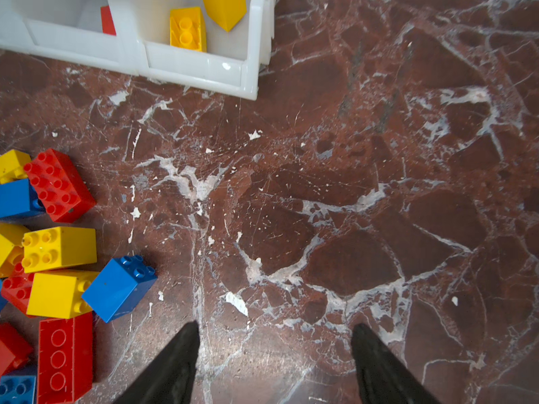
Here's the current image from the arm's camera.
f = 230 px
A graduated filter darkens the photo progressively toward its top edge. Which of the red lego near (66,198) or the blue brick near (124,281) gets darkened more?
the red lego
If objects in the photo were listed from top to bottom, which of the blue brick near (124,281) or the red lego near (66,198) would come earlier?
the red lego
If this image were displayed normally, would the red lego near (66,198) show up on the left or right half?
left
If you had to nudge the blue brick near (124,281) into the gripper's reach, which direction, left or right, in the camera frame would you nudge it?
right
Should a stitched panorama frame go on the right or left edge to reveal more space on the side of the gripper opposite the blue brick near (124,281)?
right
